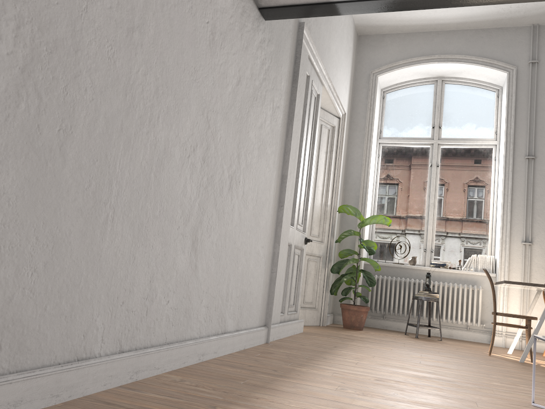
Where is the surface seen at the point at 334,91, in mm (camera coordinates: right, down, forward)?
(764, -1408, 5928)

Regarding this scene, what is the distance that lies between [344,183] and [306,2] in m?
4.04

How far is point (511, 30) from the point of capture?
6782 millimetres

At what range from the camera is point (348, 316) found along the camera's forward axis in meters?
6.17

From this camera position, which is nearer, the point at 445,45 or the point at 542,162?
the point at 542,162

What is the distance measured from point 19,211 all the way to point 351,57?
6.27 metres

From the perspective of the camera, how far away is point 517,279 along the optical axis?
6193 mm

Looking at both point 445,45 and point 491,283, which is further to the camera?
point 445,45

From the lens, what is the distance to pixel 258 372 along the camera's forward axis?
9.06ft

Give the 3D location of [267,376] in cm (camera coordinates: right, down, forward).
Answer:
(-3, 97, 267)

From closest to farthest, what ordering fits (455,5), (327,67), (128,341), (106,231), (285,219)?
(106,231) < (128,341) < (455,5) < (285,219) < (327,67)

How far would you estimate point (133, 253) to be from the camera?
2.20 metres

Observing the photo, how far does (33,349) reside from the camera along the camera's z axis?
65.8 inches

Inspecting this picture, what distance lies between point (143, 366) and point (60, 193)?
0.98 m

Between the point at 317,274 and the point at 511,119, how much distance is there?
3427mm

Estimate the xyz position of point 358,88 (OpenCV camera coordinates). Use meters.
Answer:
(1.32, -1.78, 7.33)

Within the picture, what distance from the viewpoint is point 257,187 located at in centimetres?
367

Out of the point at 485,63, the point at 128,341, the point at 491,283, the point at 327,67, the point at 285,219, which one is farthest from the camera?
the point at 485,63

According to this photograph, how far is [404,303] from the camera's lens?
6657 mm

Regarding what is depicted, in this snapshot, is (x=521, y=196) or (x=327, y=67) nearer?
(x=327, y=67)

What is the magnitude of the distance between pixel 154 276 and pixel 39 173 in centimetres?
89

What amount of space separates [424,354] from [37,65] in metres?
4.07

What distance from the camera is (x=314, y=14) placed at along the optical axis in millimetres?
3447
